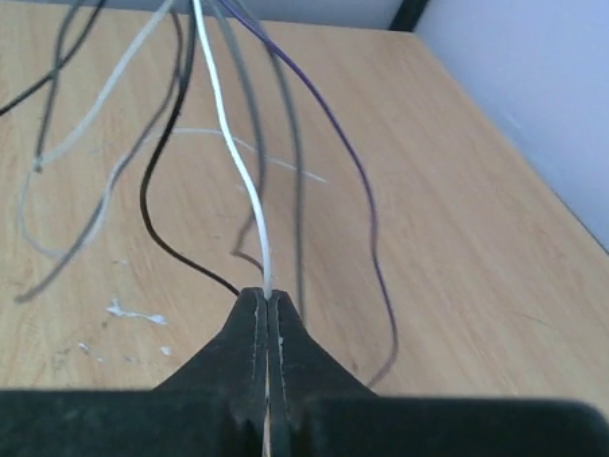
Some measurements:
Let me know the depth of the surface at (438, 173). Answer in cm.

58.0 cm

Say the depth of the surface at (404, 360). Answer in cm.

40.2 cm

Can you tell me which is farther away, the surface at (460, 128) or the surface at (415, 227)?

the surface at (460, 128)

